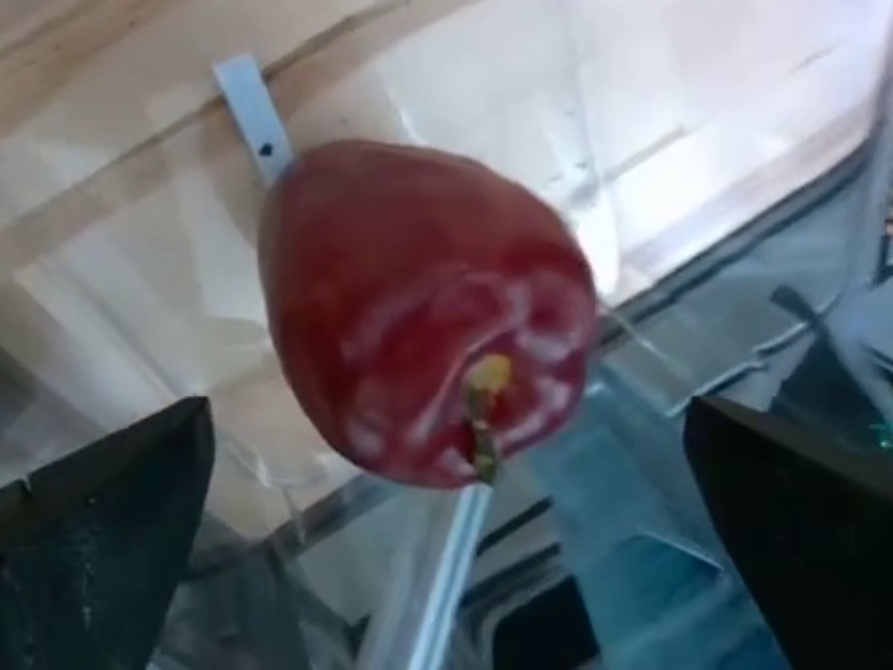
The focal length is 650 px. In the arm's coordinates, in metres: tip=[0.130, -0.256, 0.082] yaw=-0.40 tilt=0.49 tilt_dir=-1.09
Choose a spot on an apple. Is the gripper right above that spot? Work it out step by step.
Apple: at (427, 312)
Where the gripper would land: (444, 415)
Gap right in the image ≈ -0.001 m
Gap up in the image ≈ 0.019 m
Image right, in the arm's axes = (cos(yaw), sin(yaw)) = (cos(-0.40), sin(-0.40)) = (0.921, -0.389)
Image up, in the arm's axes = (-sin(yaw), cos(yaw)) = (0.389, 0.921)
Move = gap right × image right + gap up × image up = -0.001 × (0.921, -0.389) + 0.019 × (0.389, 0.921) = (0.006, 0.018) m
New position = tip + move = (0.130, -0.256) + (0.006, 0.018) = (0.136, -0.238) m
Distance to move = √(0.006² + 0.018²) = 0.019 m
Lined up (within 0.02 m)? 0.019 < 0.02, so yes
